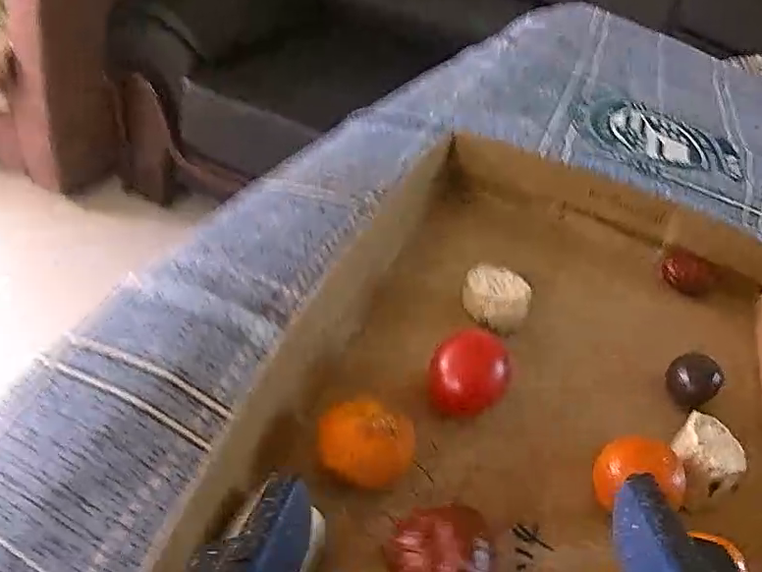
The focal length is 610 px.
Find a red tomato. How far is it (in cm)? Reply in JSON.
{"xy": [468, 371], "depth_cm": 21.0}
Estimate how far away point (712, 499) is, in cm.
20.7
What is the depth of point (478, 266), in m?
0.29
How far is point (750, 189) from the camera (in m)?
0.43
